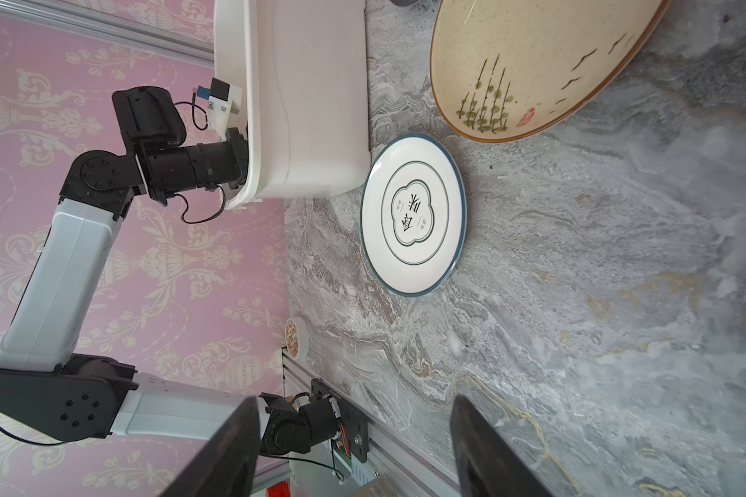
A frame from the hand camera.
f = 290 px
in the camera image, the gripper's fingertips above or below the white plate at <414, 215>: Below.
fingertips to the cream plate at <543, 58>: 27.9 cm.
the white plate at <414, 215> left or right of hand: Right.
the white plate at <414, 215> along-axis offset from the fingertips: 27.5 cm.
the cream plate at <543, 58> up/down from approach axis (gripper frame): 10.8 cm up.
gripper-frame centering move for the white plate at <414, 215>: 7.5 cm right, 4.0 cm down.
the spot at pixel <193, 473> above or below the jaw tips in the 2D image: Below.
